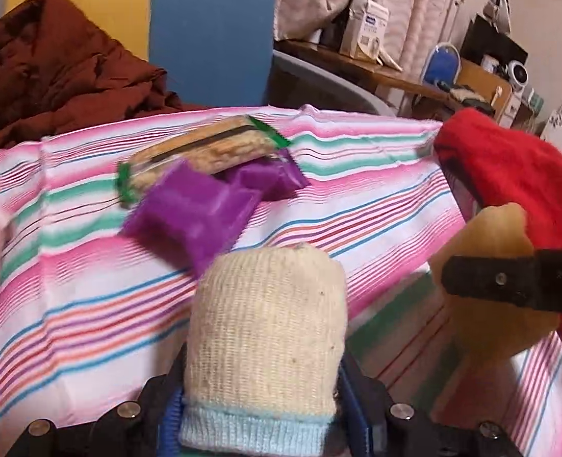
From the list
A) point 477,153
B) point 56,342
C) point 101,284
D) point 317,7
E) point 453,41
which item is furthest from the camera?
point 453,41

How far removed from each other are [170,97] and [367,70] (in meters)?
0.568

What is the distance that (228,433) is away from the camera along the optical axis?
0.072 metres

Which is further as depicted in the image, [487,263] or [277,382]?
[487,263]

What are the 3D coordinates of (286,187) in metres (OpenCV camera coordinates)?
(0.004, -0.028, 0.214)

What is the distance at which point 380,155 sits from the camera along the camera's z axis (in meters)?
0.343

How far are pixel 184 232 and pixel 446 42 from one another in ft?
6.689

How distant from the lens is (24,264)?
0.128m

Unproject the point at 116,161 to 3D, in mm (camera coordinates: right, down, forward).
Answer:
(-126, -55, 216)

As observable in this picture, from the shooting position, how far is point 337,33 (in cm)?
105.8

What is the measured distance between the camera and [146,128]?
10.70 inches

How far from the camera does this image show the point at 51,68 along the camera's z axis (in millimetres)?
442

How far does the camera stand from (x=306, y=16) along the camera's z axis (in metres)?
0.962

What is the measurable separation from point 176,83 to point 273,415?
83.8cm

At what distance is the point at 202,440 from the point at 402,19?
156.3cm

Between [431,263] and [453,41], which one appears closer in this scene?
[431,263]

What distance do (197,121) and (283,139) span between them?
139 millimetres

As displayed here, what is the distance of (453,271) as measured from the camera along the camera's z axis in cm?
13.4

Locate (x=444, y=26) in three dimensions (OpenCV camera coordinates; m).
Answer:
(0.987, -1.245, 1.403)

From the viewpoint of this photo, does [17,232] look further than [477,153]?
No

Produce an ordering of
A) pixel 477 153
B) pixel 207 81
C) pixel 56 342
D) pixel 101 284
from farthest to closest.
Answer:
pixel 207 81 → pixel 477 153 → pixel 101 284 → pixel 56 342

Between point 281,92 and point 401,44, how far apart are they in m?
0.785

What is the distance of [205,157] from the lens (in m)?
0.192
